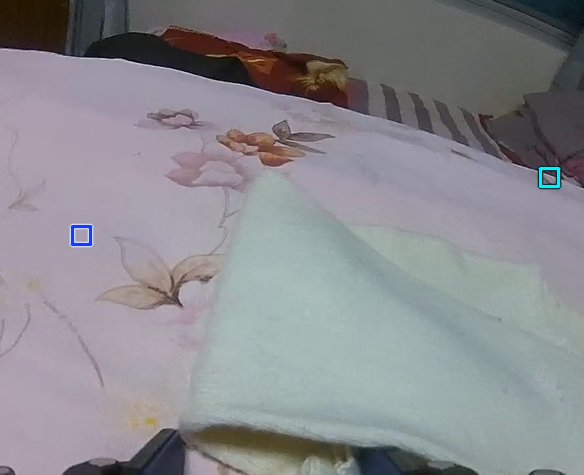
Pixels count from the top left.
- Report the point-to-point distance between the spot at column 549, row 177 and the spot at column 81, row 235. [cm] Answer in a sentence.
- The Euclidean distance from the spot at column 549, row 177 to the spot at column 81, row 235 measures 45.4 cm.
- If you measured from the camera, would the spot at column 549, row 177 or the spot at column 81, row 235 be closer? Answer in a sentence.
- Checking the spot at column 549, row 177 against the spot at column 81, row 235, the one with less depth is the spot at column 81, row 235.
